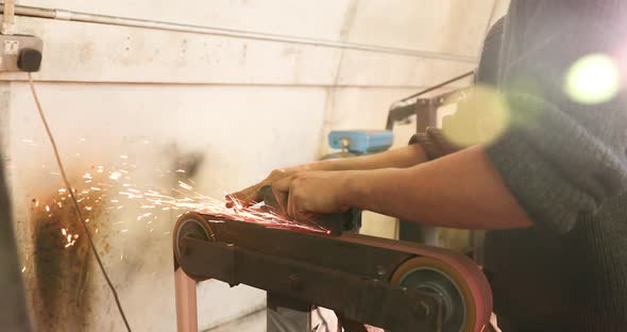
The longest side of the grinder drive wheel at (192, 231) is approximately 0.09 m.
Looking at the grinder drive wheel at (192, 231) and the blue machine part, the one further back is the blue machine part.
Measured in 3D, the distance from the grinder drive wheel at (192, 231) to the blue machine part at (361, 140) is 0.85 m.
